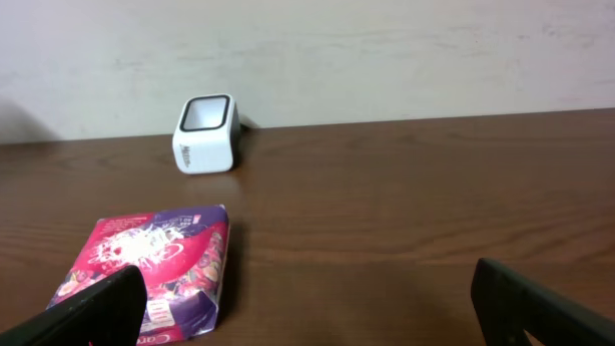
Quick one: depth of the spot at 555,98?
1) 550 mm
2) 292 mm
Answer: 1
What's the distance to the spot at 103,75 from the camera position?
1) 2657 mm
2) 277 mm
3) 588 mm
4) 1250 mm
Answer: 3
How far into the scene is the spot at 332,93, counting from the camera?
1) 890 mm
2) 573 mm
Answer: 2
Farther one, the spot at 222,165 or the spot at 160,301?
1) the spot at 222,165
2) the spot at 160,301
Answer: 1
Find the real distance, not the image one, between the spot at 555,98 and the spot at 332,93.
1) 376 mm
2) 557 mm
3) 254 mm
4) 172 mm
Answer: 1
camera to the spot at 62,260 distance pls
1) 627 mm
2) 358 mm
Answer: 2
Say the depth of the spot at 149,255.
1) 264 mm
2) 417 mm
3) 167 mm
4) 658 mm
Answer: 1
Estimate the true distance between the spot at 160,301 and the spot at 149,255.
1) 46 mm
2) 24 mm
3) 90 mm
4) 176 mm
Answer: 1
